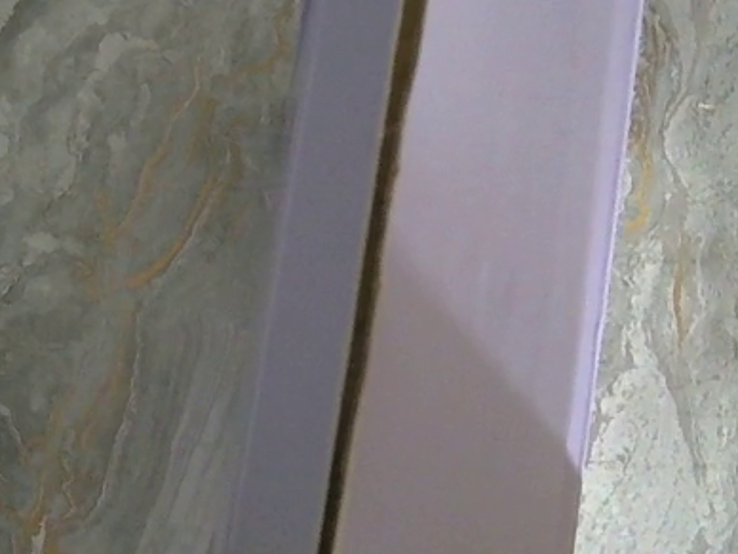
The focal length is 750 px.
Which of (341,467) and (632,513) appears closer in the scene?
(341,467)

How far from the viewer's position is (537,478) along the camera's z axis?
0.088 m

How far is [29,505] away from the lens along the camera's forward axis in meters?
0.202

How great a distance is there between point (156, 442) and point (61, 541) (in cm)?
3.8

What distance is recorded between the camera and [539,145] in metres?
0.090

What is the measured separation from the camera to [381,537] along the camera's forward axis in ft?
0.258

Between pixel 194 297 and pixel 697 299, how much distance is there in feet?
0.539

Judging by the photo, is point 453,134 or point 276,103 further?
point 276,103

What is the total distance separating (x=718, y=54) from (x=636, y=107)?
1.47 inches

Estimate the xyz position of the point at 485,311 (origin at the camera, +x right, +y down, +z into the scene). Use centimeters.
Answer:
(1.3, 0.4, 8.6)

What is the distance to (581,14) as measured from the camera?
0.095 metres

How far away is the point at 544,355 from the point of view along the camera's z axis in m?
0.089

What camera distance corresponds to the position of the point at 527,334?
0.088 m

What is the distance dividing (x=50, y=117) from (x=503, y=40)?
0.553ft

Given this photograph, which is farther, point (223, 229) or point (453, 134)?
point (223, 229)

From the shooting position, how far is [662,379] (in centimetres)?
24.7

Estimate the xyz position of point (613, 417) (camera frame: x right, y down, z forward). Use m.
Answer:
(0.079, 0.046, 0.242)

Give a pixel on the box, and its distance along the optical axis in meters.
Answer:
(476, 351), 0.085 meters
